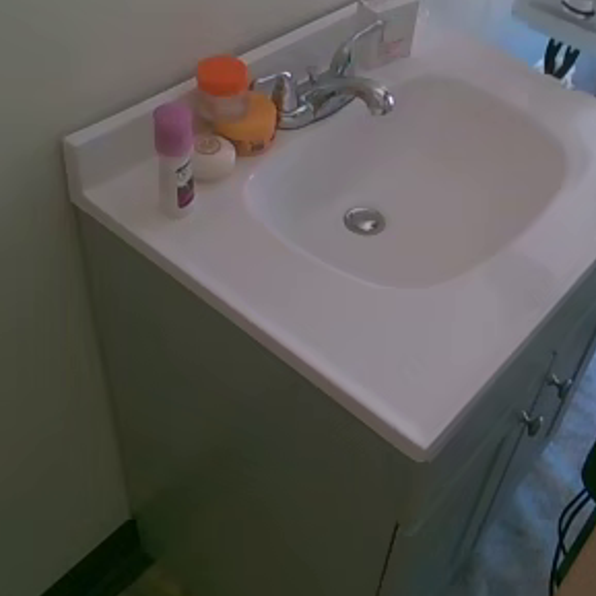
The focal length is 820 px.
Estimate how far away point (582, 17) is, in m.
1.222
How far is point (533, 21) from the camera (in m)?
1.261
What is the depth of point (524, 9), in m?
1.255
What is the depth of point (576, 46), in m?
1.261
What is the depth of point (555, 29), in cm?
125.2
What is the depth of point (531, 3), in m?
1.247
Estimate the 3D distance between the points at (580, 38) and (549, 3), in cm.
7.1
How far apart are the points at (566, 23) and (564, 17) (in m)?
0.010
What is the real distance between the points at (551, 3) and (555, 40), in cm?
6.3
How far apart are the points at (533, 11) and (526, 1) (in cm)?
1.8
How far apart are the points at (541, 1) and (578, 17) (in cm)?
6.2
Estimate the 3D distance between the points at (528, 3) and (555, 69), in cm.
12.2
